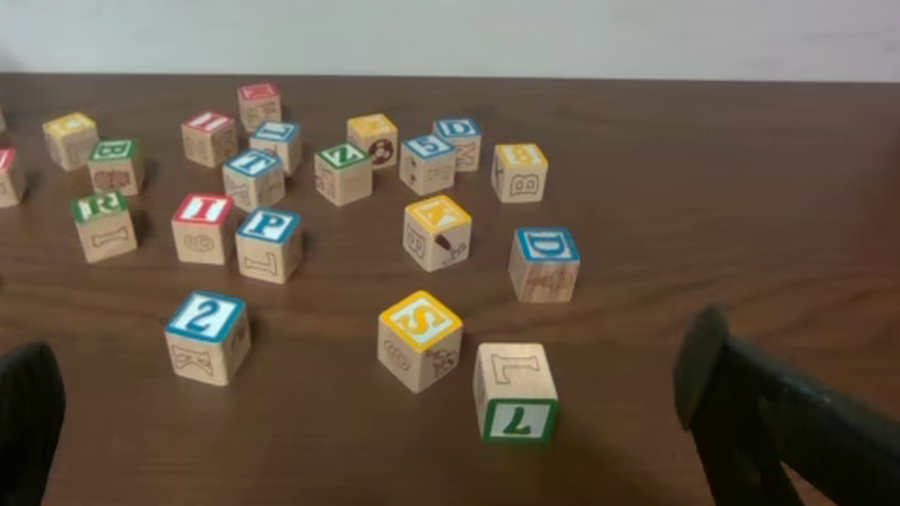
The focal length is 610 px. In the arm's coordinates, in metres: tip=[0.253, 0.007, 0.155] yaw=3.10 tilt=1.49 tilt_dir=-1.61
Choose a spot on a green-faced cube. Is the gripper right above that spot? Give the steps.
Green-faced cube: pixel (513, 379)
Spot straight below the gripper: below the image
Error right in the image ≈ 0.060 m
Error up in the image ≈ 0.117 m
Image right, in the arm's axes = (cos(yaw), sin(yaw)) = (cos(3.10), sin(3.10)) = (-0.999, 0.042)
Image up, in the arm's axes = (-sin(yaw), cos(yaw)) = (-0.042, -0.999)
Move = error right · image right + error up · image up = 0.060 · (-0.999, 0.042) + 0.117 · (-0.042, -0.999) = (-0.065, -0.114) m
Goal = tip + move = (0.253, 0.007) + (-0.065, -0.114) = (0.188, -0.107) m
Length of the move = √((-0.065)² + (-0.114)²) = 0.131 m
Lined up (within 0.02 m)? 0.131 ≥ 0.02, so no
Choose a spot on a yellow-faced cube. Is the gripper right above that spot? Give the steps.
Yellow-faced cube: pixel (437, 222)
Spot straight below the gripper: below the image
Error right in the image ≈ 0.039 m
Error up in the image ≈ 0.226 m
Image right, in the arm's axes = (cos(yaw), sin(yaw)) = (cos(3.10), sin(3.10)) = (-0.999, 0.042)
Image up, in the arm's axes = (-sin(yaw), cos(yaw)) = (-0.042, -0.999)
Move = error right · image right + error up · image up = 0.039 · (-0.999, 0.042) + 0.226 · (-0.042, -0.999) = (-0.048, -0.224) m
Goal = tip + move = (0.253, 0.007) + (-0.048, -0.224) = (0.205, -0.217) m
Length of the move = √((-0.048)² + (-0.224)²) = 0.229 m
Lined up (within 0.02 m)? 0.229 ≥ 0.02, so no
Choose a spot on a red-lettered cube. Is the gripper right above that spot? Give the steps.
Red-lettered cube: pixel (204, 221)
Spot straight below the gripper: below the image
Error right in the image ≈ -0.095 m
Error up in the image ≈ 0.226 m
Image right, in the arm's axes = (cos(yaw), sin(yaw)) = (cos(3.10), sin(3.10)) = (-0.999, 0.042)
Image up, in the arm's axes = (-sin(yaw), cos(yaw)) = (-0.042, -0.999)
Move = error right · image right + error up · image up = -0.095 · (-0.999, 0.042) + 0.226 · (-0.042, -0.999) = (0.085, -0.230) m
Goal = tip + move = (0.253, 0.007) + (0.085, -0.230) = (0.338, -0.223) m
Length of the move = √(0.085² + (-0.230)²) = 0.245 m
Lined up (within 0.02 m)? 0.245 ≥ 0.02, so no
